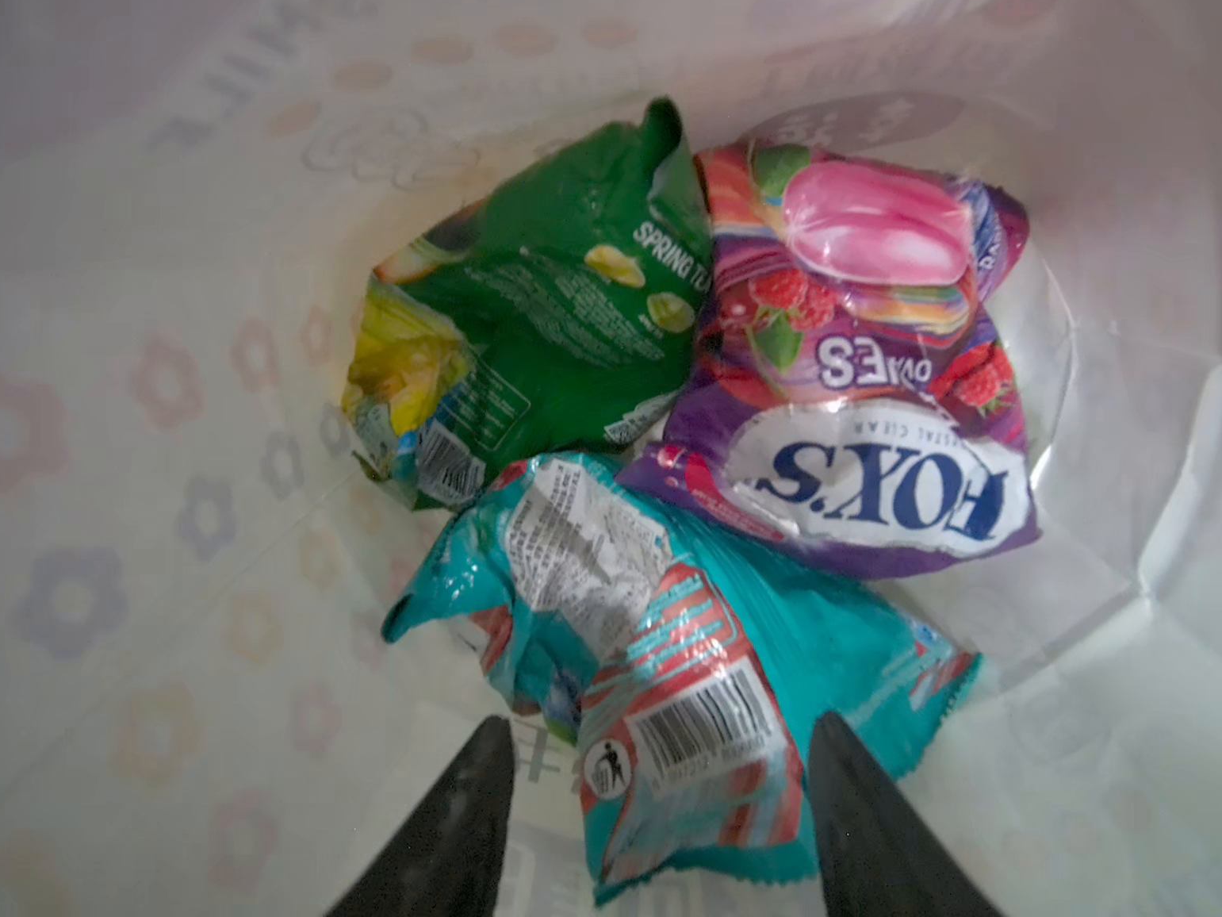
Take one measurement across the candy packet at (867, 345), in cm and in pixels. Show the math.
Actual size ≈ 10.5 cm
Opposite edges: (813, 565), (911, 171)
Size in the image = √((911 - 813)² + (565 - 171)²) = 406 px
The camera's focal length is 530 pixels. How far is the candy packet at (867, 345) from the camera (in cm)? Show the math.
Distance = focal length × actual size / size in the image = 530 × 10.5 / 406 = 13.7 cm
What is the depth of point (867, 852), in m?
0.07
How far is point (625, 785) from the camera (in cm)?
12.7
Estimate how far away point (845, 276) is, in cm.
14.2
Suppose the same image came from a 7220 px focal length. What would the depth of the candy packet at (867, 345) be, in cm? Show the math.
Distance = focal length × actual size / size in the image = 7220 × 10.5 / 406 = 186.7 cm
